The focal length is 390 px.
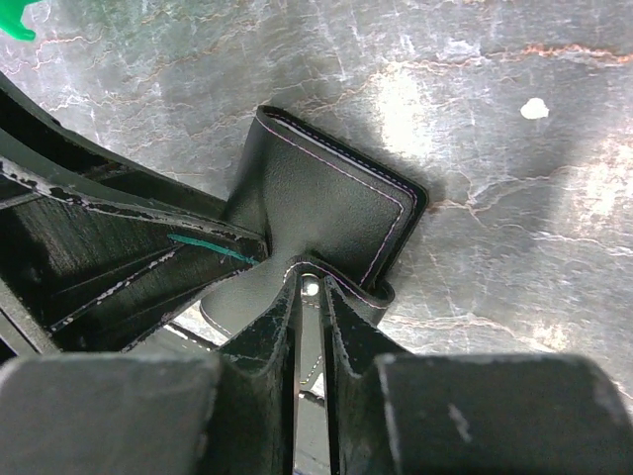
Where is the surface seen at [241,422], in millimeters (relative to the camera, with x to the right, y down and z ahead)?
(-8, 20, 42)

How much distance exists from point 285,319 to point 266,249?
70 millimetres

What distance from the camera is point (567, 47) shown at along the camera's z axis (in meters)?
0.110

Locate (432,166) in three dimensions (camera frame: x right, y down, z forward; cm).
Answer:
(4.2, -2.6, 13.8)

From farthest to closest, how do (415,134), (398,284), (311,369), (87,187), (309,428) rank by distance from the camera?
1. (309,428)
2. (311,369)
3. (398,284)
4. (415,134)
5. (87,187)

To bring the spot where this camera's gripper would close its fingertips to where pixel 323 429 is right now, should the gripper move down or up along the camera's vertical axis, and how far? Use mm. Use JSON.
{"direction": "down", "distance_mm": 85}

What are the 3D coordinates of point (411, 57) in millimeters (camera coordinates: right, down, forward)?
(33, -62, 131)

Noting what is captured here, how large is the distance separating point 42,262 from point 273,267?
0.085 m

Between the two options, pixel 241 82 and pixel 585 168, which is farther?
pixel 241 82

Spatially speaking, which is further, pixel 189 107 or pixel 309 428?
pixel 309 428

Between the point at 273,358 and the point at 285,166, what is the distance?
94mm

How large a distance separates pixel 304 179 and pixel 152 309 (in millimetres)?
75

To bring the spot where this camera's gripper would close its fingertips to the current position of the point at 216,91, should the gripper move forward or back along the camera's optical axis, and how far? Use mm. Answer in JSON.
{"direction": "forward", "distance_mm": 26}

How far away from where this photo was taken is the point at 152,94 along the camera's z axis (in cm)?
19.6

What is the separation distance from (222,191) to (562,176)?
143mm

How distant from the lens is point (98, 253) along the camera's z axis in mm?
125

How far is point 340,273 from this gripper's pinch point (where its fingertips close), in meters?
0.014

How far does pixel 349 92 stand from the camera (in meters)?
0.145

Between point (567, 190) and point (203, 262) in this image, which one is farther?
point (203, 262)

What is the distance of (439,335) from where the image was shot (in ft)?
0.515

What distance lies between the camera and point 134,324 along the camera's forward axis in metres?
0.141

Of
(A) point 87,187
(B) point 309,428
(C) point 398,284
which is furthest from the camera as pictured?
(B) point 309,428

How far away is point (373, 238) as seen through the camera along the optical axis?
0.146m

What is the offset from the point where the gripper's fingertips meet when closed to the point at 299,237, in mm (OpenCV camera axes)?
(-4, -18, 11)

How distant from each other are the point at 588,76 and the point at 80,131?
0.256 meters

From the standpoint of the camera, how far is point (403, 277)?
0.158 metres

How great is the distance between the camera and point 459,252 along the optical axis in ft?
0.470
